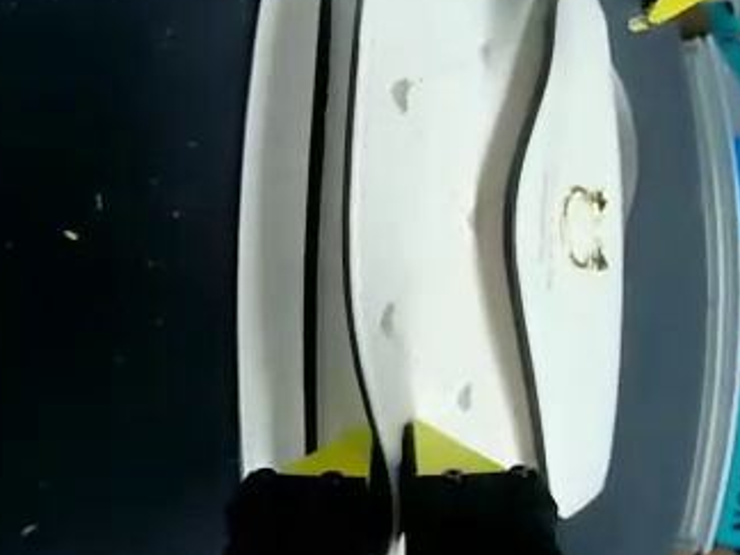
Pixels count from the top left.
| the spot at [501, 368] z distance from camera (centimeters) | 13.0 |
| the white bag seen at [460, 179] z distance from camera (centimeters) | 11.6 |
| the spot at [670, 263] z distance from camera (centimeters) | 34.0 |
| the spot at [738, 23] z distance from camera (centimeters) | 154.3 |
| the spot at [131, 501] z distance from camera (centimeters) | 10.4 |
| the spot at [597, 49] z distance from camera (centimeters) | 16.0 |
